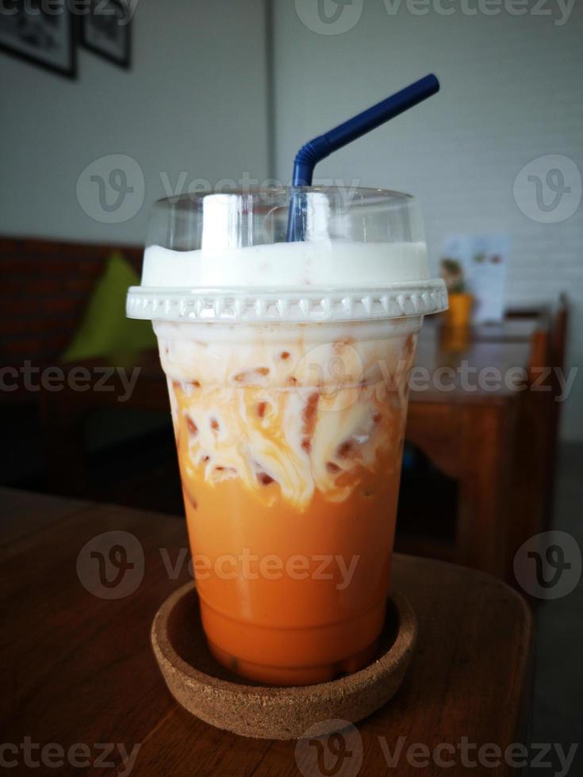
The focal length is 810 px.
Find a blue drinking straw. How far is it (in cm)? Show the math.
Pixel: (346, 138)
Endpoints: (287, 222), (431, 73)
Apparent span = sqrt((431 - 287)**2 + (222 - 73)**2) = 207 px
Real span ~ 6.7 cm
Distance from the camera = focal length * real span / apparent span = 810 * 6.7 / 207 = 26.2 cm
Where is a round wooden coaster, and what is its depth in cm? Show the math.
Pixel: (273, 702)
Endpoints: (161, 668), (399, 685)
Apparent span = sqrt((399 - 161)**2 + (685 - 668)**2) = 239 px
Real span ~ 7.3 cm
Distance from the camera = focal length * real span / apparent span = 810 * 7.3 / 239 = 24.7 cm
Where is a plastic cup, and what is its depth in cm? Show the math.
Pixel: (290, 414)
Endpoints: (282, 192), (294, 683)
Apparent span = sqrt((294 - 282)**2 + (683 - 192)**2) = 491 px
Real span ~ 15.3 cm
Distance from the camera = focal length * real span / apparent span = 810 * 15.3 / 491 = 25.2 cm
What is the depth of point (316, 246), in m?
0.242
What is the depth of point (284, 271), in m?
0.238
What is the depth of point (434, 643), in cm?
28.8
